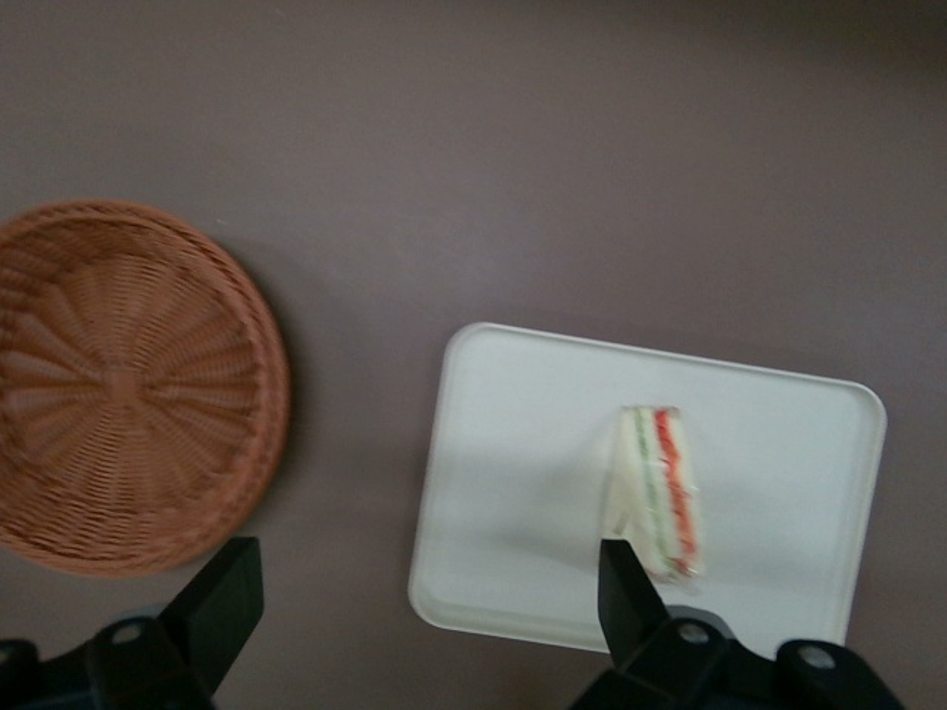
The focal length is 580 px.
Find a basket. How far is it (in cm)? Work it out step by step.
Position in the image: (145, 376)
Edges: (144, 206), (144, 573)
Size in pixels = 573 - 206 = 367 px
Actual size ≈ 28.1 cm
Distance = focal length * actual size / size in pixels = 580 * 28.1 / 367 = 44.4 cm
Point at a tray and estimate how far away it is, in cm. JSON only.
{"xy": [784, 443], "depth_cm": 49.3}
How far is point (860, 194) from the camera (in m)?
0.48
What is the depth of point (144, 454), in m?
0.48
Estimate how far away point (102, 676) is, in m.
0.09
